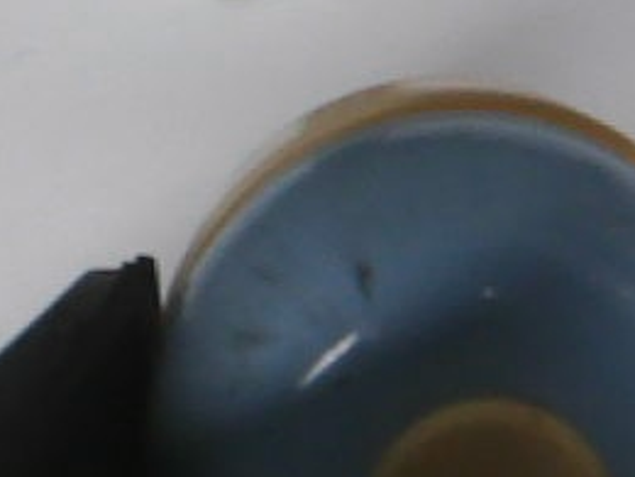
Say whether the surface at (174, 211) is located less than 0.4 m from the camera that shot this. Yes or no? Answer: Yes.
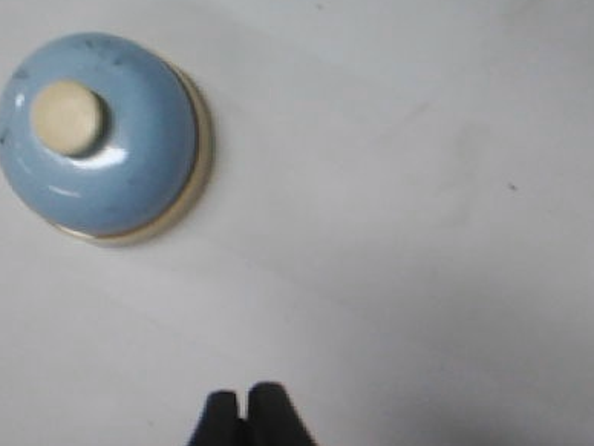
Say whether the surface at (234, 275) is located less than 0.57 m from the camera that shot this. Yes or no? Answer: Yes.
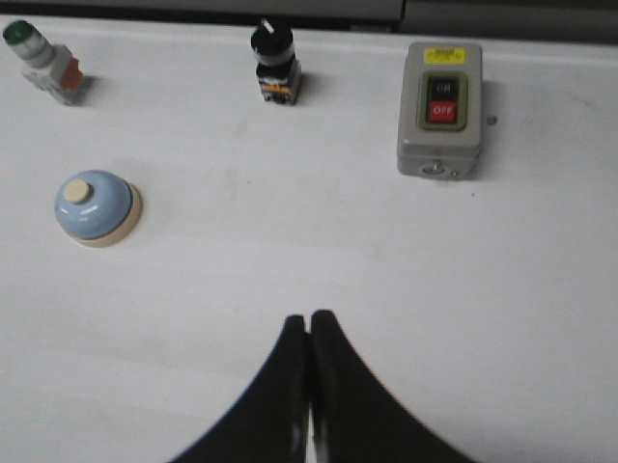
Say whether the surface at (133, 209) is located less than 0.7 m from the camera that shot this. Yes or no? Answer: Yes.
